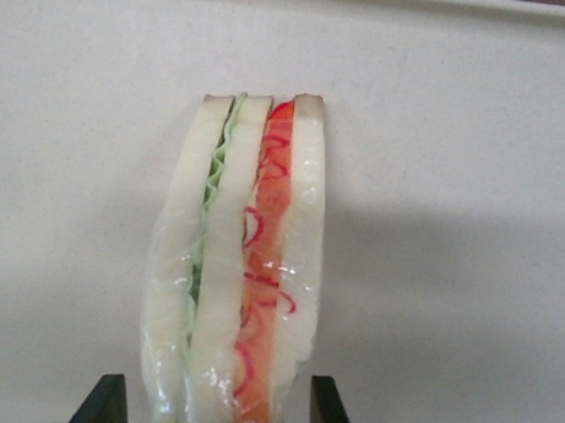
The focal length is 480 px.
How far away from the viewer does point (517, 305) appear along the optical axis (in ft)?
0.665

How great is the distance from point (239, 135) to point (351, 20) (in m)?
0.068

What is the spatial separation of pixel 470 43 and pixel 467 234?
0.241 ft

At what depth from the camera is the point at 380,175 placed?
0.636ft

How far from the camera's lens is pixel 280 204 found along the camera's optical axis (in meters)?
0.136

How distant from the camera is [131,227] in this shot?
0.648ft

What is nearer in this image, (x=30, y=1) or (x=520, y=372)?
(x=30, y=1)

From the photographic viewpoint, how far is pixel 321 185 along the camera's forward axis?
142 mm

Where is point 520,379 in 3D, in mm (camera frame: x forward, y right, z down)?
(208, 104, 73)

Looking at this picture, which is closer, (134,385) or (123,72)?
(123,72)

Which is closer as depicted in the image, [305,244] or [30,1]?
[305,244]

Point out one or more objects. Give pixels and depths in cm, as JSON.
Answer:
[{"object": "sandwich", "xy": [233, 309], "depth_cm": 12.0}]

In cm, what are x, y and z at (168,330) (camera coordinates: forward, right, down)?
(11.9, -2.9, 3.1)

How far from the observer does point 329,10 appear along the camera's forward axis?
18.4 cm

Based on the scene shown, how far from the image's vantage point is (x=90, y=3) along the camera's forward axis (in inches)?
7.19

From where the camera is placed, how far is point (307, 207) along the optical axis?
0.136 metres

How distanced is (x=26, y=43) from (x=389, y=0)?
5.53 inches

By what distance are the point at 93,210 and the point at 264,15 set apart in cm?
10.4
